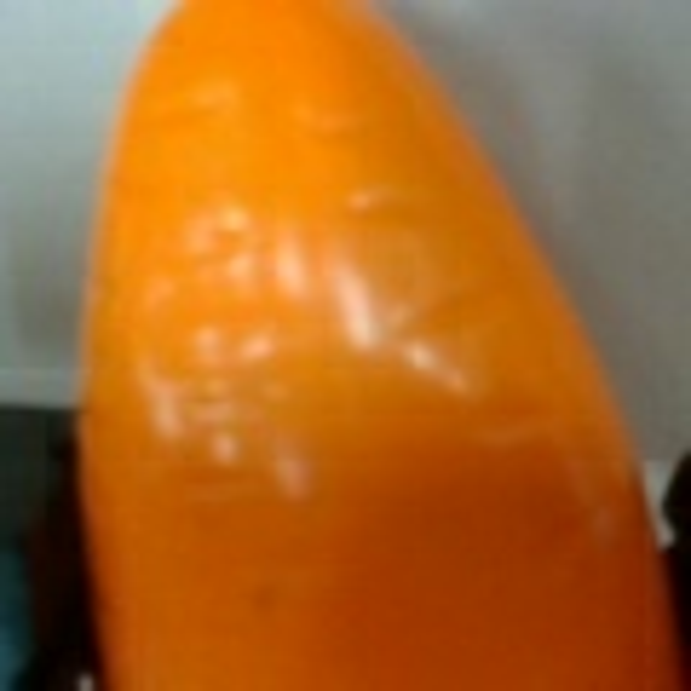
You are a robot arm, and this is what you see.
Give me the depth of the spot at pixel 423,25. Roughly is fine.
10 centimeters
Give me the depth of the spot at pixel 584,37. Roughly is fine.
10 centimeters
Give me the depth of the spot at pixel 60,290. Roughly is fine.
11 centimeters
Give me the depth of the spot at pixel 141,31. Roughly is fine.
11 centimeters
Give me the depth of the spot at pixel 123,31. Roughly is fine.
11 centimeters
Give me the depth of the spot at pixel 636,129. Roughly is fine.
10 centimeters
